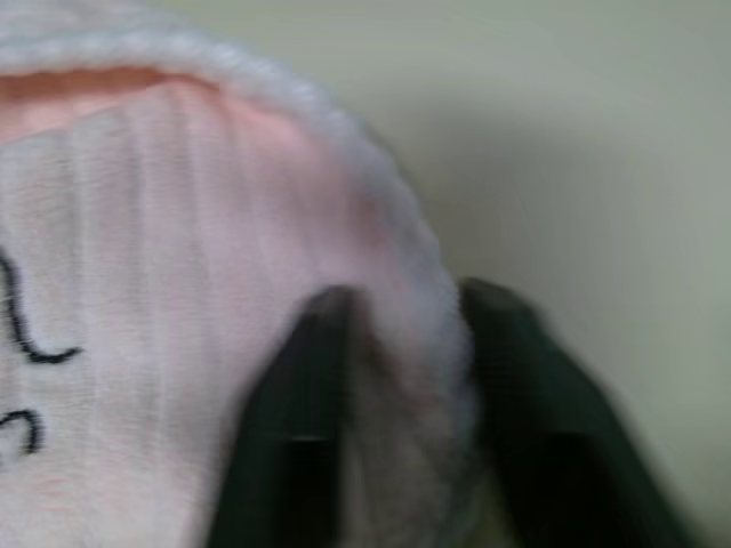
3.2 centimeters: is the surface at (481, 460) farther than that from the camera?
Yes.
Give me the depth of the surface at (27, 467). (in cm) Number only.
8.9
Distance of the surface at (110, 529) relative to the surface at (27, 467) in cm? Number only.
2.1
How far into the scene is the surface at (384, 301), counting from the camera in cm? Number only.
8.8
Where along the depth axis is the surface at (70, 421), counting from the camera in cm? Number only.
8.9
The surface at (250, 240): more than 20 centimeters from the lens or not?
No.
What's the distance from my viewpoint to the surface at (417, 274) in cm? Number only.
8.7
